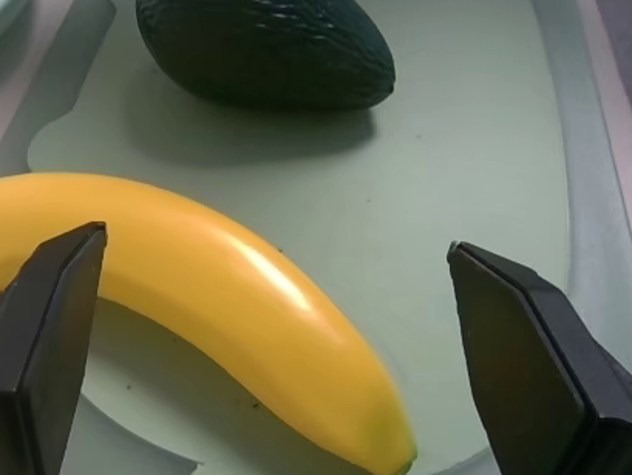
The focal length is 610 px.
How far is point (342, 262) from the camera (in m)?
0.198
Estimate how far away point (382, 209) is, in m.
0.209
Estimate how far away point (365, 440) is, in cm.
14.6
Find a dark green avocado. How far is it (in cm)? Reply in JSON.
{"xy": [246, 22], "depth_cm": 20.7}
